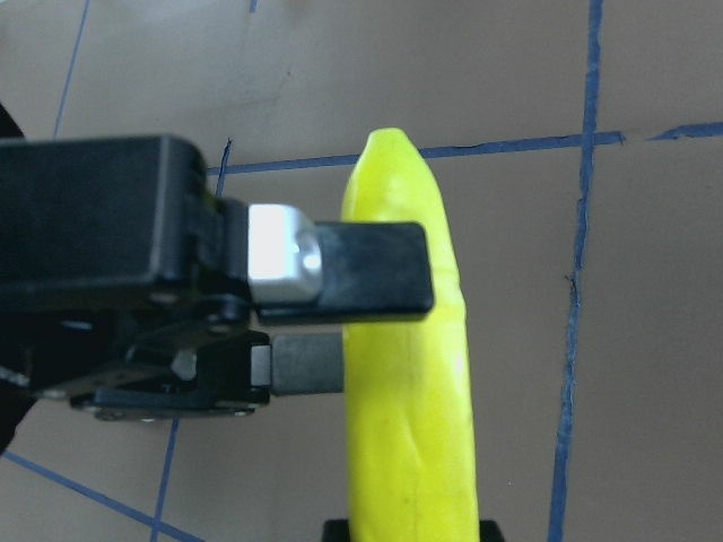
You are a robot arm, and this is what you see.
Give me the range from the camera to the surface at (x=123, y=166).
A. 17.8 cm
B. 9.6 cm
B. 9.6 cm
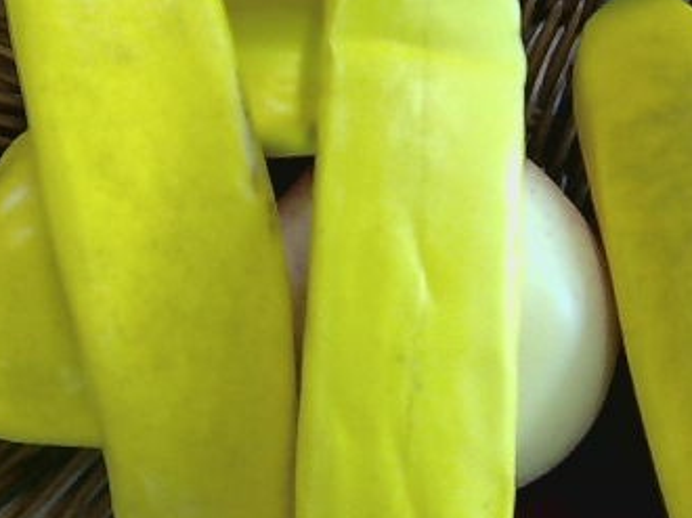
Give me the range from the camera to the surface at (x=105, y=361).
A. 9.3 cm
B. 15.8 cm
B. 15.8 cm
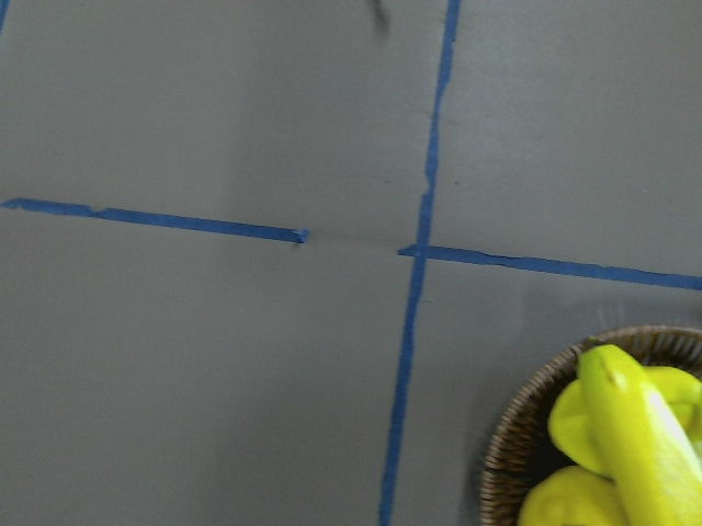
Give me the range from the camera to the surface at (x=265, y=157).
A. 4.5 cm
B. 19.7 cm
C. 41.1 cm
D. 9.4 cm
C. 41.1 cm
